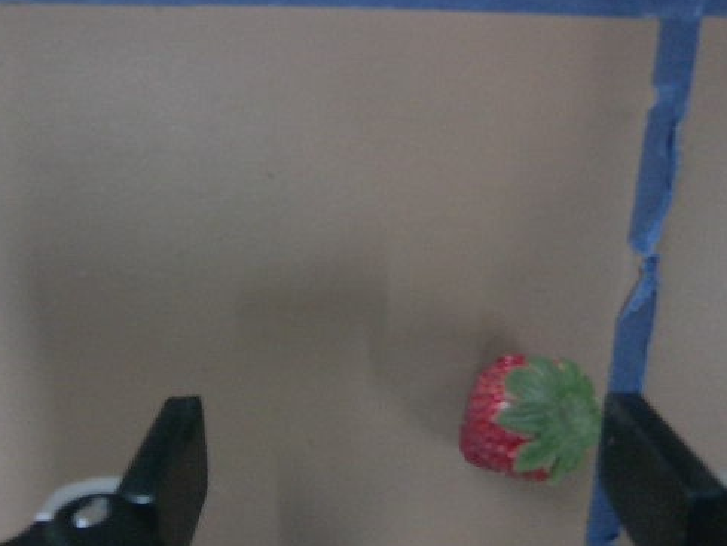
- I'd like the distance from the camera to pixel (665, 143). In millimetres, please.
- 172 millimetres
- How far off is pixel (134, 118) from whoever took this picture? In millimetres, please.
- 168 millimetres
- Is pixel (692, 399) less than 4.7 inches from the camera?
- no
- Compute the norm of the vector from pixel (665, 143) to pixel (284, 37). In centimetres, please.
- 10 centimetres
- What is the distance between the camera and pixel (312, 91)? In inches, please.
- 7 inches
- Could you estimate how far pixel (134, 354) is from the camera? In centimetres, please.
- 18 centimetres
